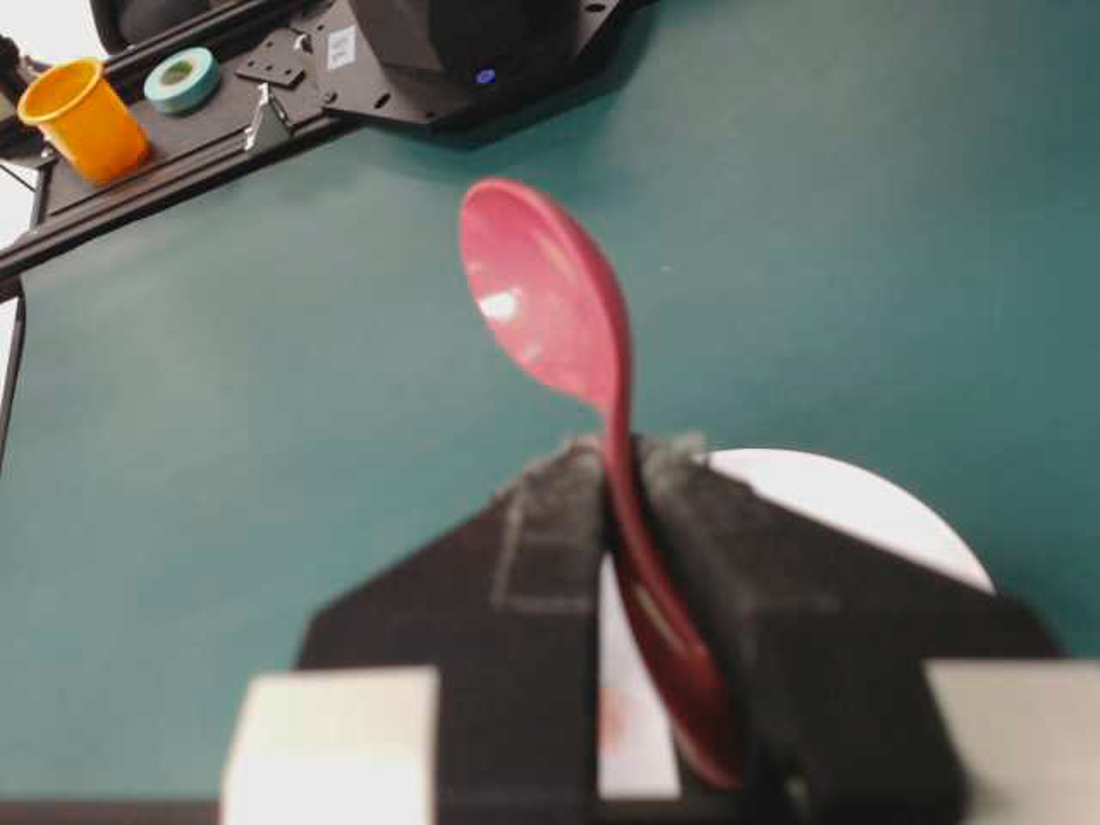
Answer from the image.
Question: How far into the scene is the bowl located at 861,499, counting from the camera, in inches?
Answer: 13.6 in

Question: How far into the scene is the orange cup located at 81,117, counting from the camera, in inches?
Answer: 26.8 in

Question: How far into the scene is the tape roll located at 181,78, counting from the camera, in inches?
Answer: 29.7 in

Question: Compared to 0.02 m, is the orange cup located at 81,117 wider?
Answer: yes

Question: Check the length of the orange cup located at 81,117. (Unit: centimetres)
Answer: 8.2 cm

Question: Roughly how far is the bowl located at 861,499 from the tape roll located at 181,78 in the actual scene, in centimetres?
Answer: 59.5 cm

